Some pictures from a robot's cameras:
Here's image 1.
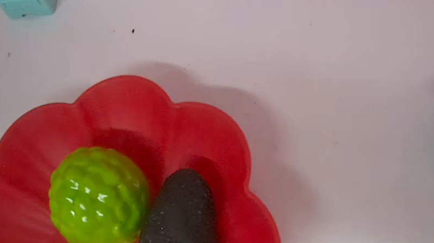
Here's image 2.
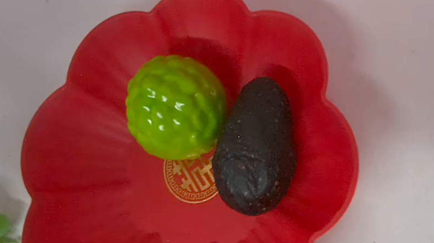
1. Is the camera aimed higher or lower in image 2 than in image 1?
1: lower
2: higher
1: lower
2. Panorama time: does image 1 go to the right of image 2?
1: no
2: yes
2: yes
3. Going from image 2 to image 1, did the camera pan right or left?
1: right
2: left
1: right
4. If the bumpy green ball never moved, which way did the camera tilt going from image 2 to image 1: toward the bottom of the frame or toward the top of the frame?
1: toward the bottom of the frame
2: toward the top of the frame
2: toward the top of the frame
